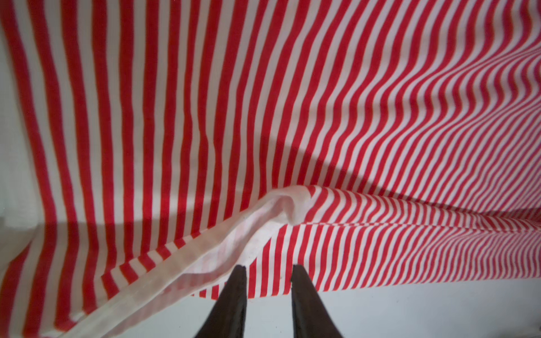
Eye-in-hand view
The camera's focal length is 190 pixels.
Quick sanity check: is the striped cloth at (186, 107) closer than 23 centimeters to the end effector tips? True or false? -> true
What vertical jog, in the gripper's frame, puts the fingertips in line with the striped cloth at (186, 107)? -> up by 6.9 centimeters
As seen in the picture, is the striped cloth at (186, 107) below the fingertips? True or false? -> false
